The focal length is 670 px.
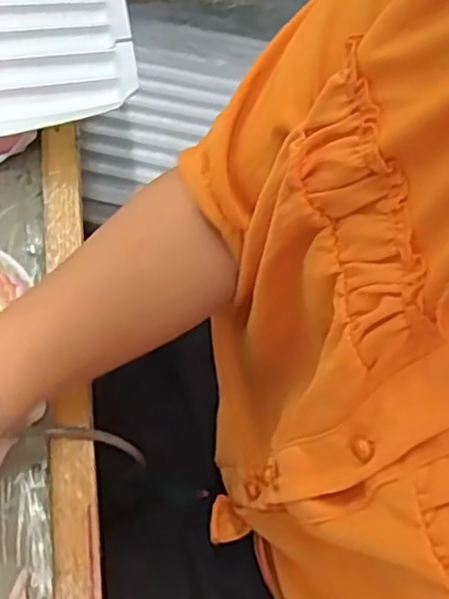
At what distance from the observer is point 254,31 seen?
0.930 meters

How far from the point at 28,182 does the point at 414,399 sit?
1.176 ft

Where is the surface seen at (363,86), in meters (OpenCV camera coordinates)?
(0.054, -0.084, 0.259)

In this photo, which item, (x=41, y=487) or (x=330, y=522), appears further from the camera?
(x=41, y=487)

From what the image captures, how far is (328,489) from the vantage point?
12.75 inches

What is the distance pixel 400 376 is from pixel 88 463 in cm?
23.0

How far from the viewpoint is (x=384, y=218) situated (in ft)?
0.885

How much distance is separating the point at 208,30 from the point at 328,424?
0.787 meters

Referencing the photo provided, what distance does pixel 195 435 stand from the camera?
573mm

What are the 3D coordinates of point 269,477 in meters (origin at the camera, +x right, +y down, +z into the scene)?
(0.022, 0.090, 0.371)

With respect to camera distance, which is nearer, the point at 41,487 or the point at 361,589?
the point at 361,589

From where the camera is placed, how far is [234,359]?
497 mm

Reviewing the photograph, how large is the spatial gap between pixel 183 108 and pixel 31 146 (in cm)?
45.1

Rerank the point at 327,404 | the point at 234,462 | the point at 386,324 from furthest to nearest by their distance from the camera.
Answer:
the point at 234,462
the point at 327,404
the point at 386,324

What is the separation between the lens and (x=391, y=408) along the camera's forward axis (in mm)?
289

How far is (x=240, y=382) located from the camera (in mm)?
491

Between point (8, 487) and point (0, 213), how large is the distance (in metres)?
0.202

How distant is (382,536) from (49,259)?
29.2 cm

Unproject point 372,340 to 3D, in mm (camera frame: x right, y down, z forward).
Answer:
(57, 15, 277)

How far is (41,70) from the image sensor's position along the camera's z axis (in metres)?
0.491

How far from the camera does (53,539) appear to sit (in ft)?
1.377

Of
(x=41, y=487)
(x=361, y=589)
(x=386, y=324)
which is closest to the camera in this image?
(x=386, y=324)

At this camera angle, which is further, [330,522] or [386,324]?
[330,522]
